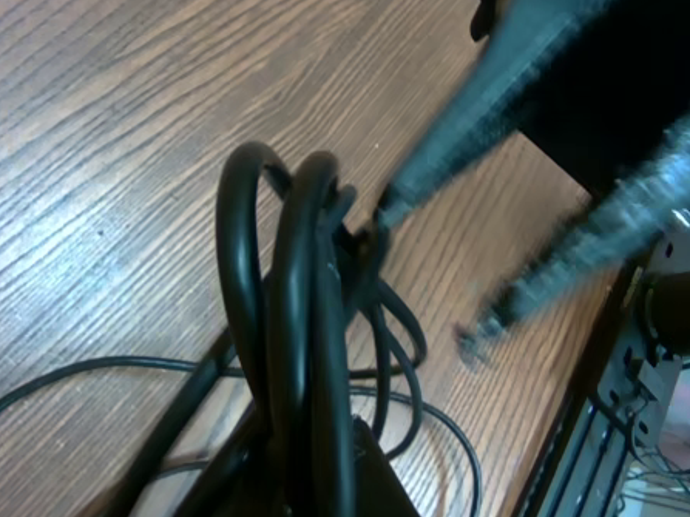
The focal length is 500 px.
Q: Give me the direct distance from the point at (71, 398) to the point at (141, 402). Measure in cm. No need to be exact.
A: Roughly 3 cm
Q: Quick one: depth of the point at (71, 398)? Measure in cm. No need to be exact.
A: Roughly 23 cm
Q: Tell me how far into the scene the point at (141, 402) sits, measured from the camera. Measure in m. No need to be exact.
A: Roughly 0.24 m
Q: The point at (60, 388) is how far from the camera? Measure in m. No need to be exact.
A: Roughly 0.23 m
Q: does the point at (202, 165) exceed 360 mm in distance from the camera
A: No
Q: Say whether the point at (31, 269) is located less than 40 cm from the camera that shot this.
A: Yes
